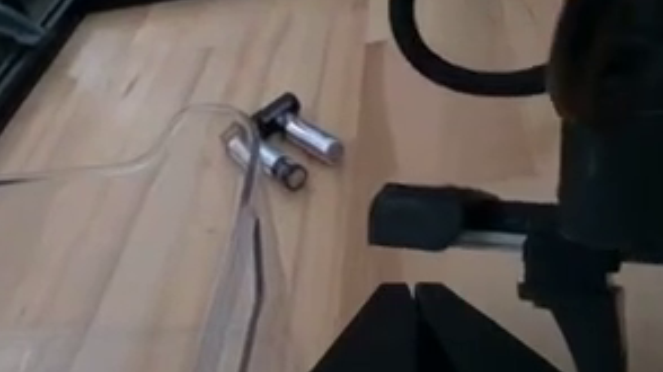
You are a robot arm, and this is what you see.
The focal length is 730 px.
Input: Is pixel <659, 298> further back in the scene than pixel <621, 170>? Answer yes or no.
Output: yes
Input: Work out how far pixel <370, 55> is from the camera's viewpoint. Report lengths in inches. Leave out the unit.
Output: 18.9
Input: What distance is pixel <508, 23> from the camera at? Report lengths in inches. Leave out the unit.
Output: 18.7
